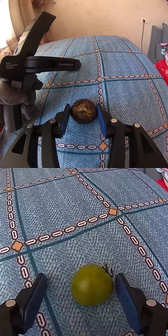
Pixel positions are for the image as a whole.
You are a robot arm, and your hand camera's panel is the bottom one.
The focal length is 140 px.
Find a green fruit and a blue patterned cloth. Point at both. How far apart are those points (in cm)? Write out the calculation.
Green fruit: at (92, 285), depth ≈ 10.0 cm
Blue patterned cloth: at (59, 201), depth ≈ 19.1 cm
Offset in the image plane ≈ 9.7 cm
Depth offset = 19.1 − 10.0 = 9.1 cm
Straight-line distance = √(offset in the image plane² + depth offset²) = √(9.7² + 9.1²) = 13.3 cm
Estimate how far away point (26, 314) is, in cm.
6.9
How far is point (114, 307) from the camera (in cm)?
11.3
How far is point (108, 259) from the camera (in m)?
0.143
